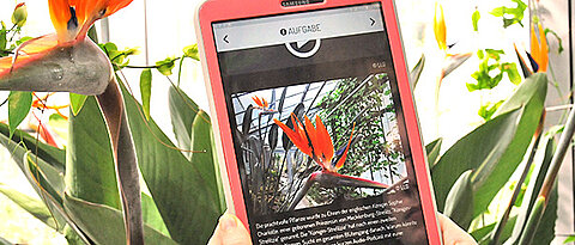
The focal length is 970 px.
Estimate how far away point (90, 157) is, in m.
1.138
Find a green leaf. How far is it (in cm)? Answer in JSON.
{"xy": [519, 140], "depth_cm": 133.7}
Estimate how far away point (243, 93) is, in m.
0.964
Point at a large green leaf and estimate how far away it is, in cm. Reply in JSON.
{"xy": [494, 146], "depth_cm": 133.6}
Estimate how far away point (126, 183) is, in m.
1.022
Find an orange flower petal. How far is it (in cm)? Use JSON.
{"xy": [543, 50], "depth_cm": 145.4}
